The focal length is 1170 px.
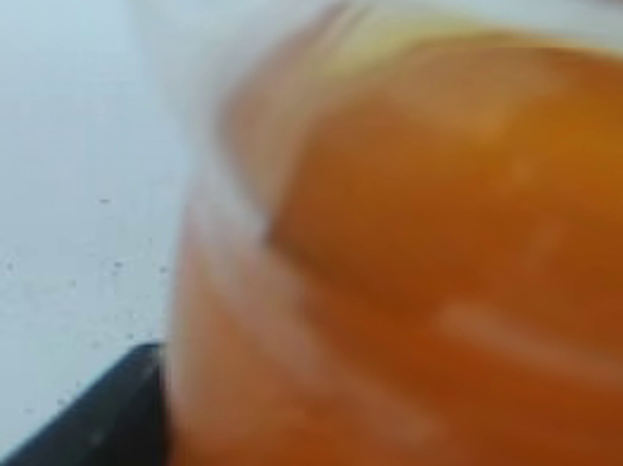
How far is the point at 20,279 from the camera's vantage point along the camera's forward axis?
0.19m

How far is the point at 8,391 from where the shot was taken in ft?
0.57

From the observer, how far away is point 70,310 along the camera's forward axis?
18.8cm

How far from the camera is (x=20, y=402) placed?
6.82 inches
